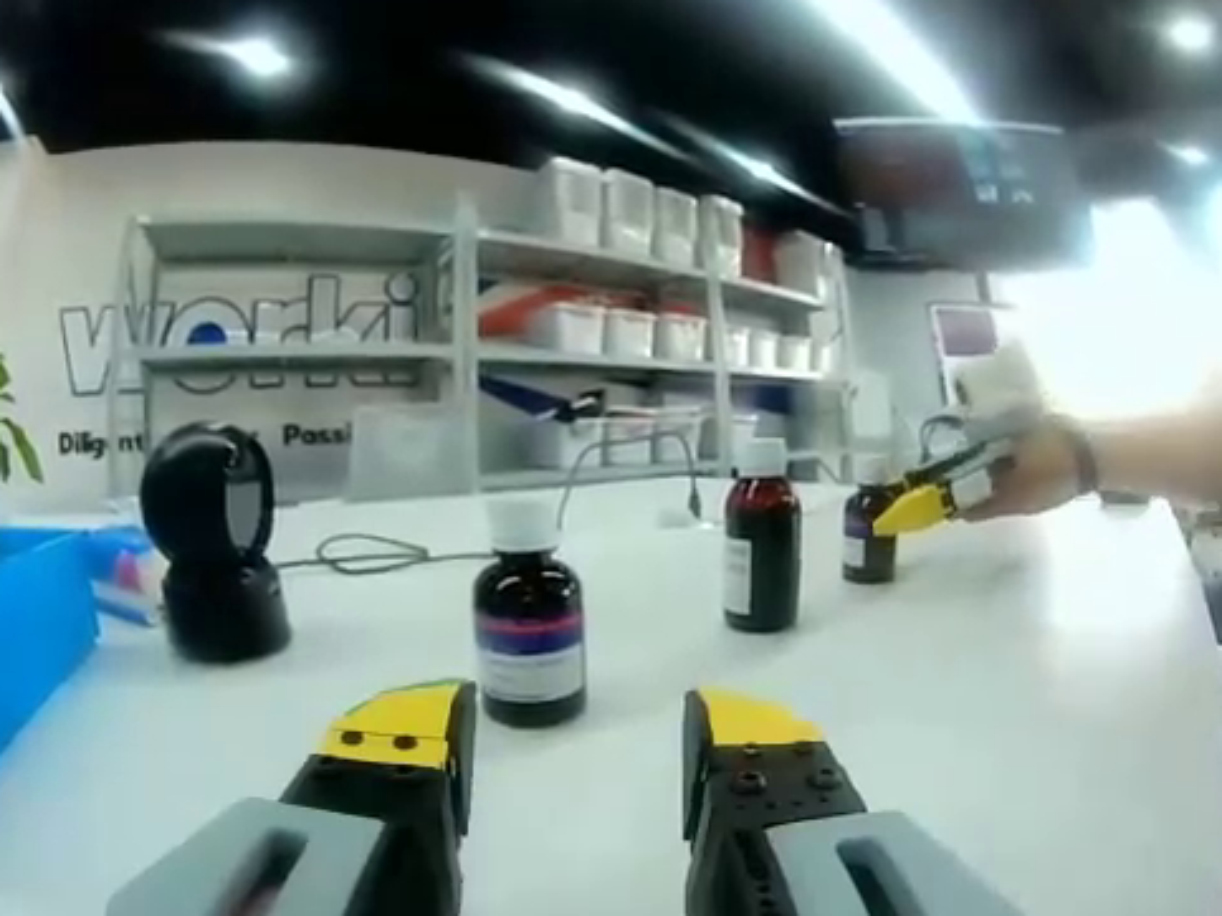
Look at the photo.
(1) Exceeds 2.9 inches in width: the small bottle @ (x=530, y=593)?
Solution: Nope.
